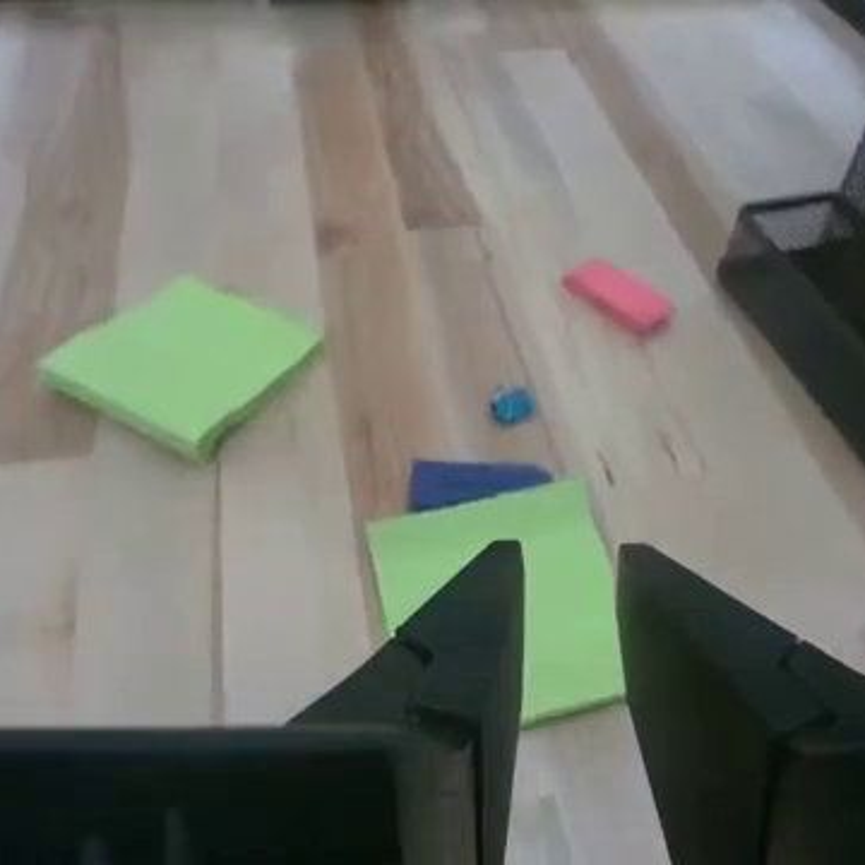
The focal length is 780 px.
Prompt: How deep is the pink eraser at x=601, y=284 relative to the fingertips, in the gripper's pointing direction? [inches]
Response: About 10.0 inches.

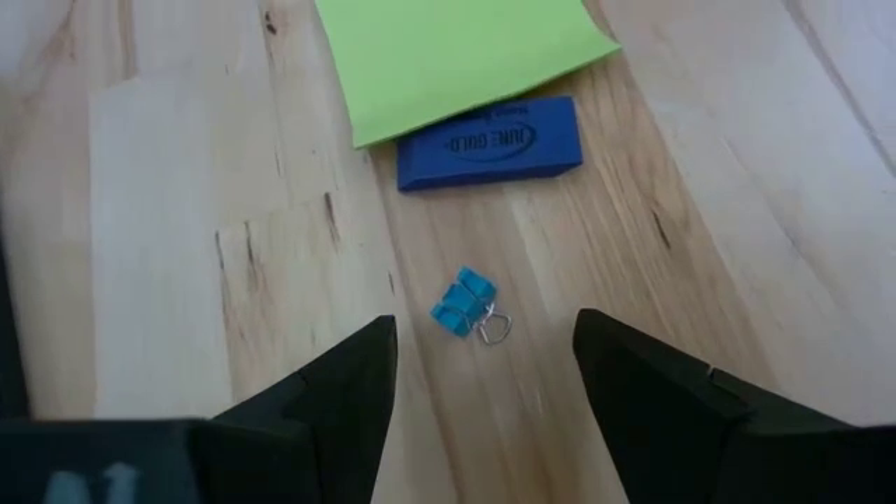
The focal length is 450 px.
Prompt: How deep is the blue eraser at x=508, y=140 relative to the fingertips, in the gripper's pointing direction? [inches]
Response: About 0.6 inches.

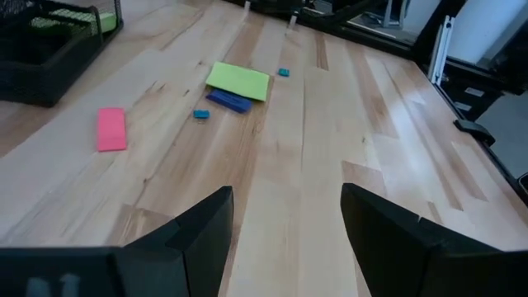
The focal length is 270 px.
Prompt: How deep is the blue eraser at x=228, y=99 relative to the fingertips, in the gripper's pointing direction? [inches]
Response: About 8.1 inches.

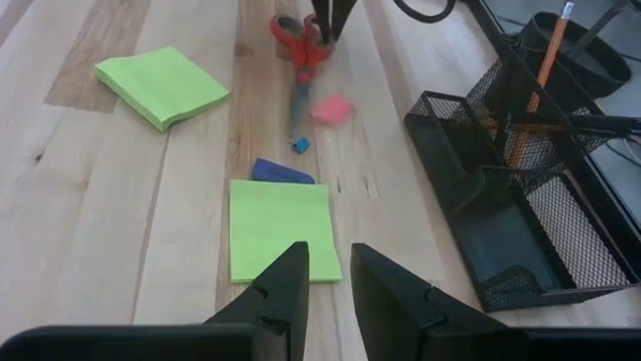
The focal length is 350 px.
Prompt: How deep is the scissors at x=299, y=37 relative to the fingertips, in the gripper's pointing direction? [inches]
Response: About 12.6 inches.

